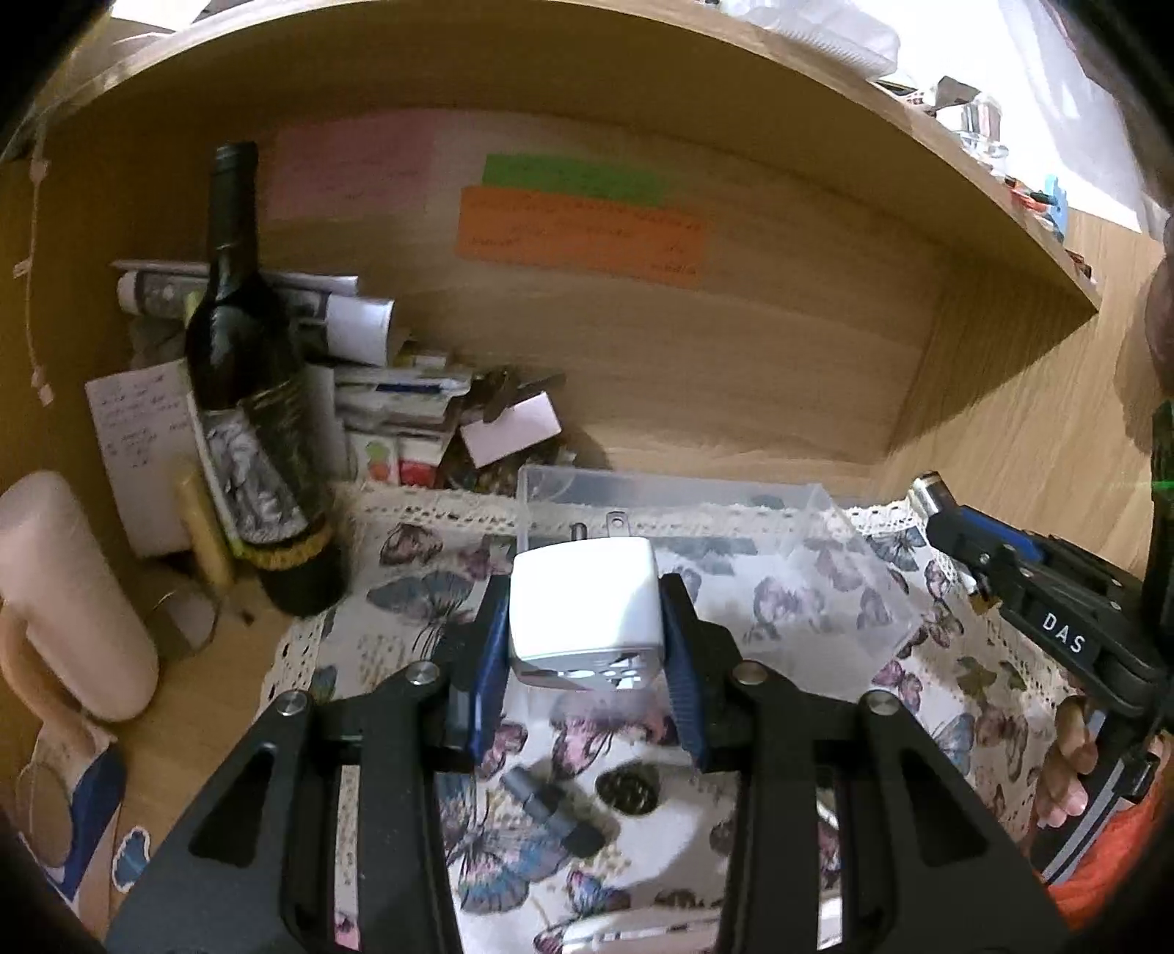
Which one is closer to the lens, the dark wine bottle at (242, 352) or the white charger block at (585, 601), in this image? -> white charger block
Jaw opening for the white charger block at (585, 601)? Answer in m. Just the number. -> 0.035
